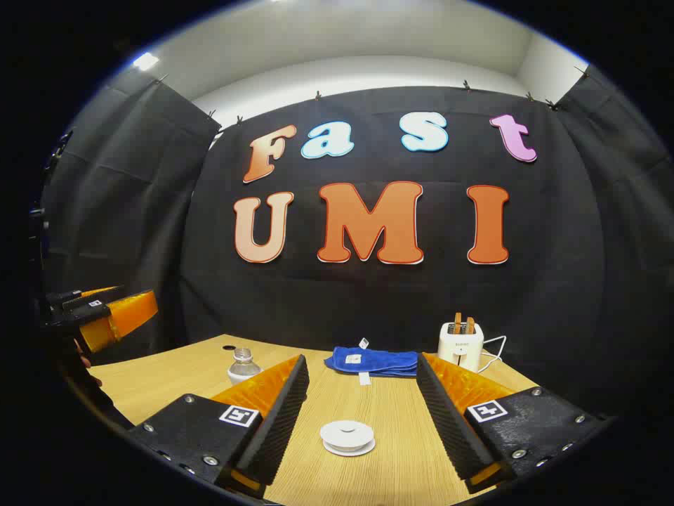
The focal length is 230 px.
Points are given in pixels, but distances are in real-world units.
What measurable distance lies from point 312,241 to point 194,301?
0.70 metres

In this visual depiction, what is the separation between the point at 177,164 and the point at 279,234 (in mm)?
748

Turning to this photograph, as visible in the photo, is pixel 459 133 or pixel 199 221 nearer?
pixel 459 133

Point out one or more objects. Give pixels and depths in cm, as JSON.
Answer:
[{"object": "counter", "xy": [390, 422], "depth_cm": 31.5}, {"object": "dark disc", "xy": [229, 347], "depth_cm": 72.4}]

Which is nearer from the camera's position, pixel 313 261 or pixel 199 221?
pixel 313 261

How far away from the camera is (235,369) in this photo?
27.3cm

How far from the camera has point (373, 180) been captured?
0.74 m

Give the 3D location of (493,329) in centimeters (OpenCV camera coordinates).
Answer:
(52.5, 29.5, 58.1)

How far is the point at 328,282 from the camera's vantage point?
0.76 meters

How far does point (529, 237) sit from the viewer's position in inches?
21.23

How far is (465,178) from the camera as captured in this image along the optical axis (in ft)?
2.09

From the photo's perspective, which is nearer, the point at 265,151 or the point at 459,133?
the point at 459,133

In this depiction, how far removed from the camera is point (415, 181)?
69.6 cm

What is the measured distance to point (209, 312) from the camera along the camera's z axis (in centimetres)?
88.5

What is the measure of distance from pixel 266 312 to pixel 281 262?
0.23 m

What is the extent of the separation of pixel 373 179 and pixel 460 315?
0.57 metres

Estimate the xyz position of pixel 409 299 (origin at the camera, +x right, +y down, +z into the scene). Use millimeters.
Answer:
(233, 169, 684)

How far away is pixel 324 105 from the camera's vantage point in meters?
0.90
